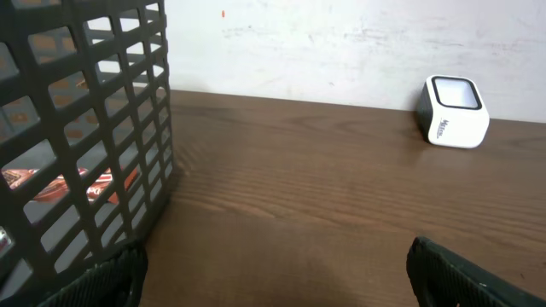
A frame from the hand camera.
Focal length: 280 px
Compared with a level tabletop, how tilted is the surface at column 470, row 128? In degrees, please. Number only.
89
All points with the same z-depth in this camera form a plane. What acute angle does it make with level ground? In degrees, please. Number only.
55
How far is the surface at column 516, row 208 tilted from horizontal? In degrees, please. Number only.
0
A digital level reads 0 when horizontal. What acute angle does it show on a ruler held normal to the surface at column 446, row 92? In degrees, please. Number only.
71
